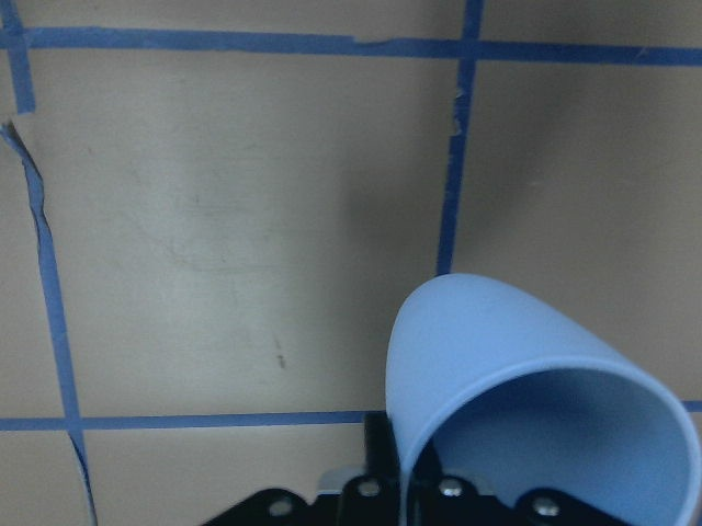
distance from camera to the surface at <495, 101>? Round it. 12 inches.
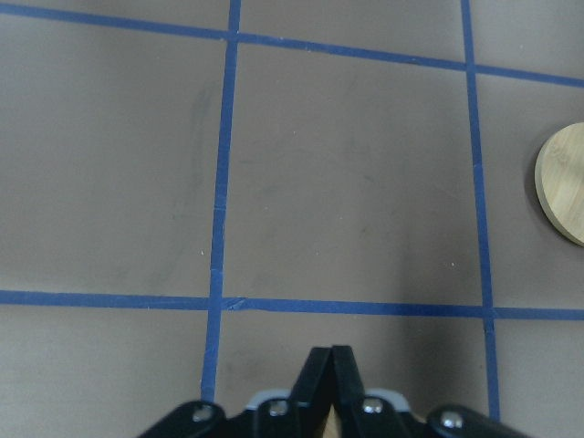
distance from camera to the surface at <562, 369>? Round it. 15 inches.
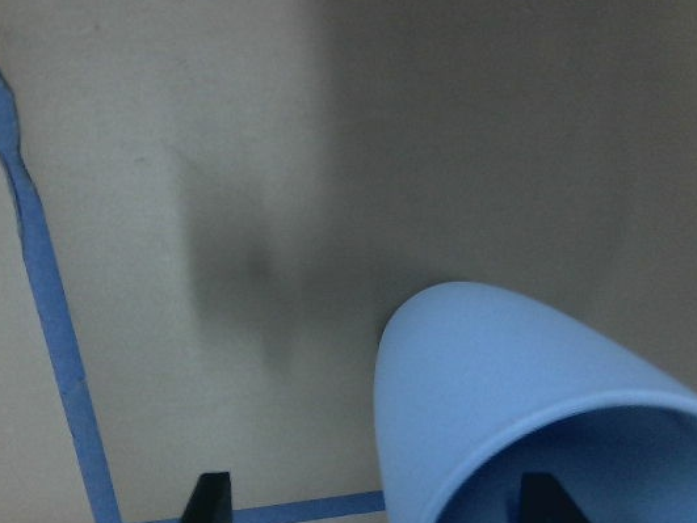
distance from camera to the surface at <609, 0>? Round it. 8 inches.
